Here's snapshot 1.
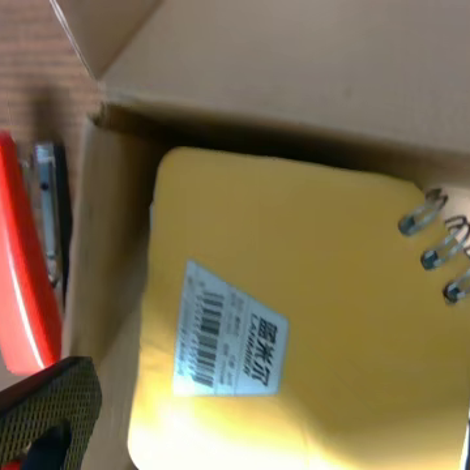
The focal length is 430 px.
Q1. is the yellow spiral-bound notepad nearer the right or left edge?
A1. right

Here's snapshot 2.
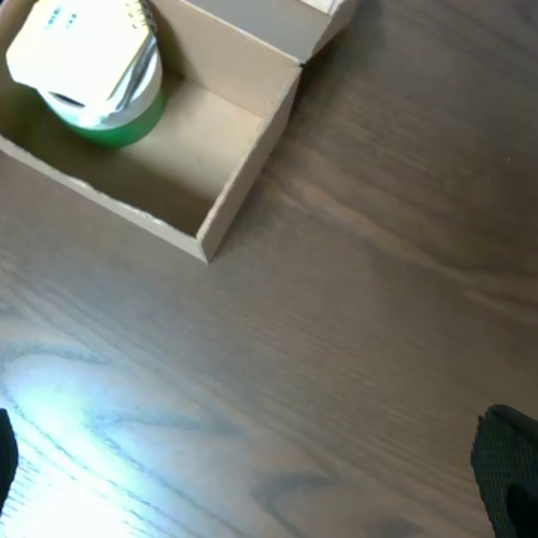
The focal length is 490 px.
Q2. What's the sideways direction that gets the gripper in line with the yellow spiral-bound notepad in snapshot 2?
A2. left

